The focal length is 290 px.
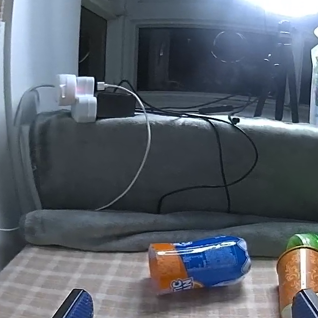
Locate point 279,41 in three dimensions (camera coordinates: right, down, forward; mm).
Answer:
(213, -231, 472)

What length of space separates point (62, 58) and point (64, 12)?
122mm

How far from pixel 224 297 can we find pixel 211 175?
0.604ft

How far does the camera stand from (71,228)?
0.43 metres

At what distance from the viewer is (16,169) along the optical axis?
48.7cm

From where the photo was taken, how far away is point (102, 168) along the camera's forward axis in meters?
0.46

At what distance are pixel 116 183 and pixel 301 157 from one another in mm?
296

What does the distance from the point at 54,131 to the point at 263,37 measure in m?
0.97

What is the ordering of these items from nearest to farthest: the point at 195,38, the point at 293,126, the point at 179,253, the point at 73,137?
the point at 179,253 < the point at 293,126 < the point at 73,137 < the point at 195,38

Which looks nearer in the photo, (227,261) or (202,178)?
(227,261)

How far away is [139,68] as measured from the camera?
1.20m

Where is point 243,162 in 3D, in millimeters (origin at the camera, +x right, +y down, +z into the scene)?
(127, 4, 420)

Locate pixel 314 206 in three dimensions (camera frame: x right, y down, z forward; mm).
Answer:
(255, 71, 418)

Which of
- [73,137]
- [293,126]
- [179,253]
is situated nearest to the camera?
[179,253]

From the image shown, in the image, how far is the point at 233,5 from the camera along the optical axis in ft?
3.34

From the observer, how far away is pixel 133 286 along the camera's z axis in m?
0.35

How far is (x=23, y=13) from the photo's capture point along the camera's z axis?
46.0 centimetres

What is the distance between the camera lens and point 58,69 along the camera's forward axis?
0.63m

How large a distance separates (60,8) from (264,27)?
2.622 feet

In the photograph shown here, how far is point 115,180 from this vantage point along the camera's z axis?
46.2 cm

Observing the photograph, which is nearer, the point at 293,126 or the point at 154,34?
the point at 293,126

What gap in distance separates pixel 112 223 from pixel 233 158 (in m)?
0.21
